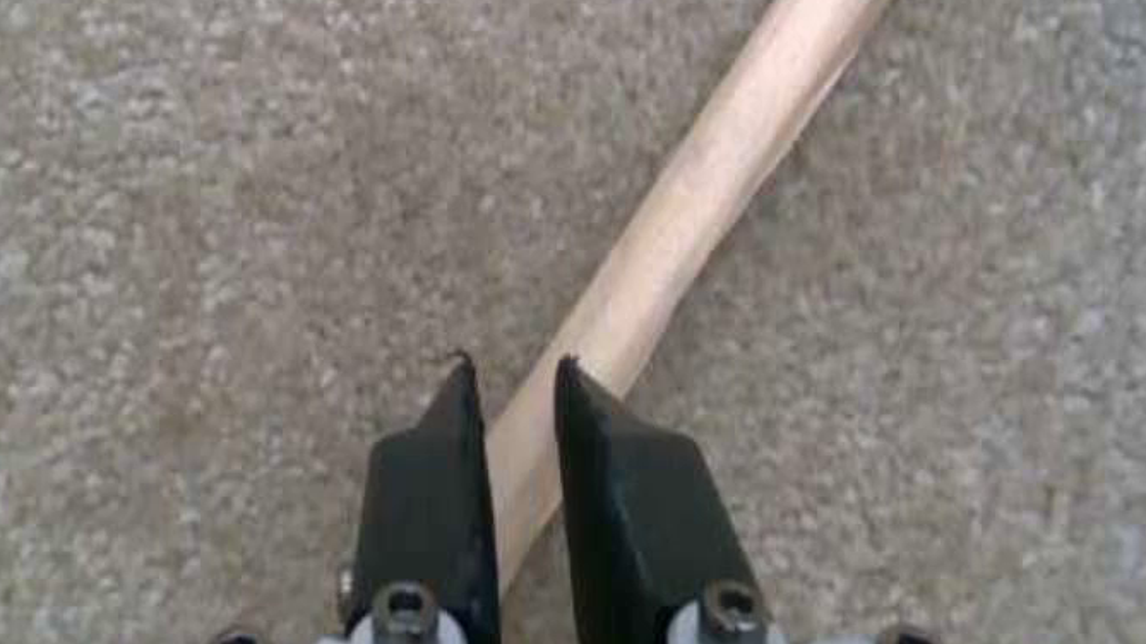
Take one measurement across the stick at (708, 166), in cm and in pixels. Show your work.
Physical span ≈ 1.4 cm
Endpoints: (678, 147), (752, 196)
Apparent span = √((752 - 678)² + (196 - 147)²) = 89 px
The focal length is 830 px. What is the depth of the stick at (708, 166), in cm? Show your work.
Distance = focal length · physical span / apparent span = 830 · 1.4 / 89 = 13.1 cm
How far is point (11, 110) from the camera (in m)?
0.155
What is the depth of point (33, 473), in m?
0.144
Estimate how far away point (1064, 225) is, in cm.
13.8
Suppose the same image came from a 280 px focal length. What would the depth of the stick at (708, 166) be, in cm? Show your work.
Distance = focal length · physical span / apparent span = 280 · 1.4 / 89 = 4.4 cm
